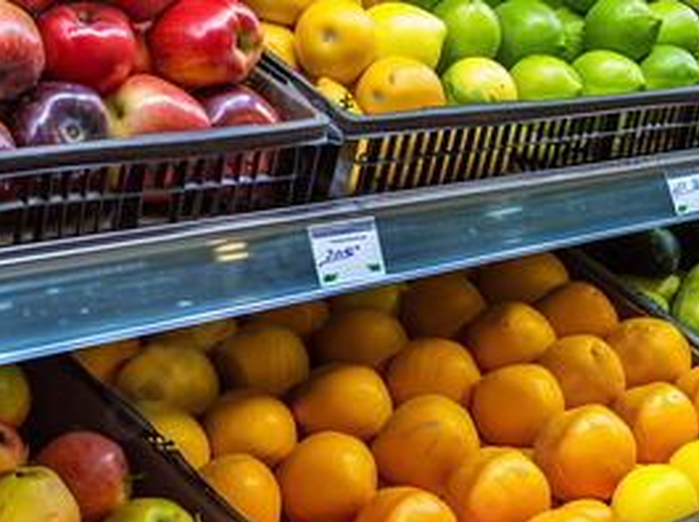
Question: Can you tell how far the white price tag seen at <346, 251> is from the camera in m?
Answer: 1.20

Question: I need to know if the spot at pixel <441, 172> is closer than 3m to the camera. Reply YES or NO.
Answer: YES

Question: Does the spot at pixel <133, 106> lie beyond 2.6m of the camera? Reply YES or NO.
Answer: NO

Question: Along the viewing direction, how far away is the produce bin seen at <536, 133> in m?
Answer: 1.39

Question: From the viewpoint of this shot, is the red apple seen at <154, 106> under 0.87m away? Reply YES or NO.
Answer: NO

Question: Nearer to camera: the lemon seen at <652, 499>, or the spot at pixel <238, 104>?
Answer: spot at pixel <238, 104>

